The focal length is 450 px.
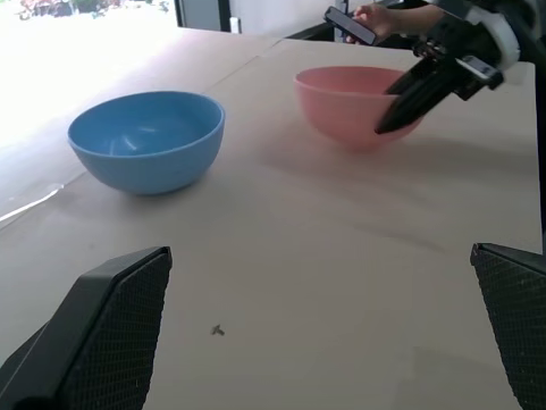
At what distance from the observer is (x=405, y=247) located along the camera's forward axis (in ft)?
0.987

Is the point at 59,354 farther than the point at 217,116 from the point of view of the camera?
No

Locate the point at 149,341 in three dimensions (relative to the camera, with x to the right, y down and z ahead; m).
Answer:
(-0.024, 0.026, 0.085)

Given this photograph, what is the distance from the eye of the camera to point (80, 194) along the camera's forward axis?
37.8 cm

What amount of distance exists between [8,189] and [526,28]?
1.427 feet

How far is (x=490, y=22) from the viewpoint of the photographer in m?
0.309

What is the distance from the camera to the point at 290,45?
71.1 centimetres

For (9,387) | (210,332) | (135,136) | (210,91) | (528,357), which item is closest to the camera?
(9,387)

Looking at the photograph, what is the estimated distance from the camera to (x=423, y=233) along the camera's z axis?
1.025ft

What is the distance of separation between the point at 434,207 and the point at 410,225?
1.16 inches

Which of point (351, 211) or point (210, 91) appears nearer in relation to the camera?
point (351, 211)

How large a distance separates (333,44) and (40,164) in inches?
18.54

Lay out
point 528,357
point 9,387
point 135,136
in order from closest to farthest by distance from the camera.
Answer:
point 9,387
point 528,357
point 135,136

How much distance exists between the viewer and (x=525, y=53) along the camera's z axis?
33.4 cm

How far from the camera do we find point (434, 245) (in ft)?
0.986

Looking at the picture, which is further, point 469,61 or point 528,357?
point 469,61

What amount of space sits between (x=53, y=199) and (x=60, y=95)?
25.3 centimetres

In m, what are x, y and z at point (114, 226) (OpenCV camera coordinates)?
(-0.120, 0.016, 0.339)

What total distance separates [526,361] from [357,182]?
29.1 centimetres

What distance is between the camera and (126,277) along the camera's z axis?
7.9cm

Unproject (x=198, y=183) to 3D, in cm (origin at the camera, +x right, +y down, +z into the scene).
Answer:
(-6.3, -1.8, 38.3)

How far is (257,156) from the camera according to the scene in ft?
1.347

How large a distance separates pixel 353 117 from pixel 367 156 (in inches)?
1.55
